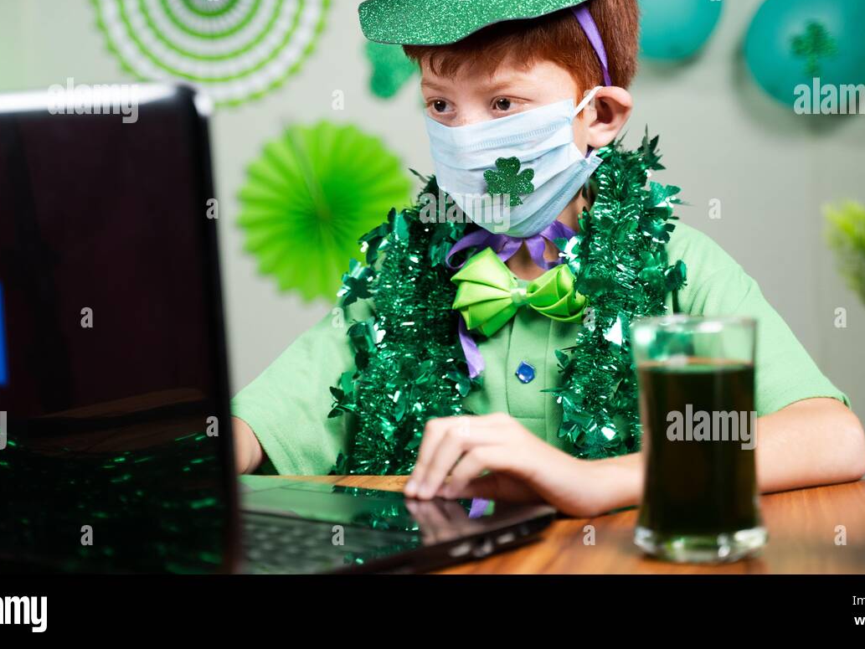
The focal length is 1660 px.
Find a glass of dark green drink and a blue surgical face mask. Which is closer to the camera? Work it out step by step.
Glass of dark green drink: pixel (697, 438), depth ~ 96.0 cm
Blue surgical face mask: pixel (530, 152), depth ~ 138.0 cm
Depths: 96.0 < 138.0
Answer: glass of dark green drink
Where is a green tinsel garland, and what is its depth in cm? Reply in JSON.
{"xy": [430, 341], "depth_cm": 144.3}
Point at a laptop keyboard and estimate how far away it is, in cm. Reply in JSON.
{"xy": [313, 543], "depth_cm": 97.4}
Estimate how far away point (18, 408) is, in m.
0.961
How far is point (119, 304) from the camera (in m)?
0.928
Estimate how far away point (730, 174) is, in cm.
246.9
